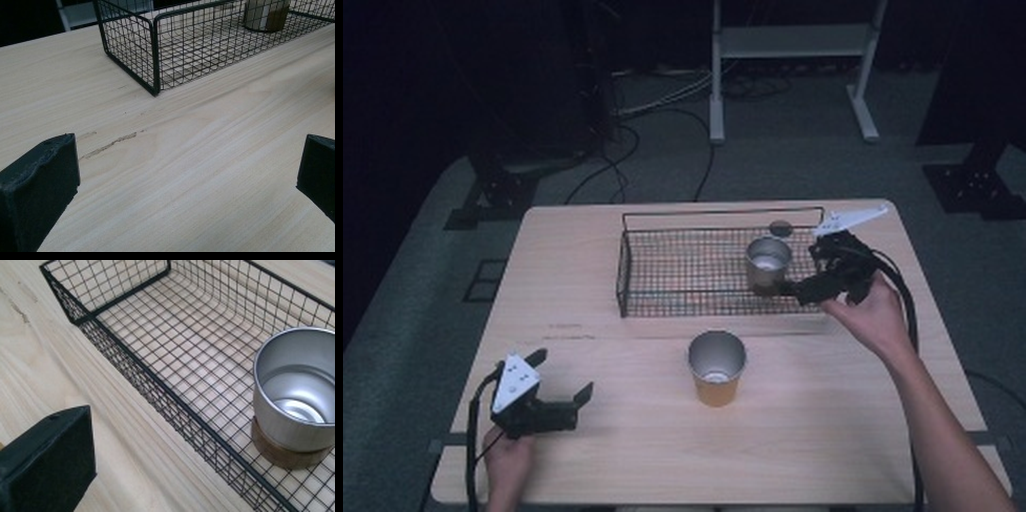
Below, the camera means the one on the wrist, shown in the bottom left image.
Give me the range from the camera to the point at (250, 502). In meters, please. Answer: It's 0.223 meters away.
Which of the two, the point at (104, 393) or the point at (306, 337), is further from the camera? Answer: Farther: the point at (104, 393)
checking depth order, the point at (279, 451) or the point at (154, 465) nearer the camera? Answer: The point at (279, 451) is nearer.
Is the point at (166, 500) more than 0.5 meters from where the picture was taken? Answer: no
